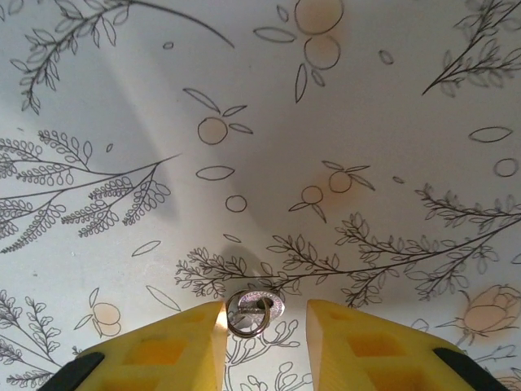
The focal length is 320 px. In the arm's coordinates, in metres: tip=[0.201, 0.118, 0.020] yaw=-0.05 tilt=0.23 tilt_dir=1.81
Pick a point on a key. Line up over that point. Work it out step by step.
Key: at (254, 313)
Going straight down, the gripper lands at: (268, 300)
Offset right in the picture ≈ -0.004 m
Offset up in the picture ≈ -0.005 m
Picture right, in the arm's axes = (cos(yaw), sin(yaw)) = (cos(-0.05), sin(-0.05)) = (0.999, -0.050)
Picture up, in the arm's axes = (-sin(yaw), cos(yaw)) = (0.050, 0.999)
Move = offset right · picture right + offset up · picture up = -0.004 · (0.999, -0.050) + (-0.005) · (0.050, 0.999) = (-0.004, -0.005) m
Target = tip + move = (0.201, 0.118) + (-0.004, -0.005) = (0.197, 0.113) m
Length of the move = √((-0.004)² + (-0.005)²) = 0.006 m
Lined up before the move (within 0.02 m)? 0.006 < 0.02, so yes
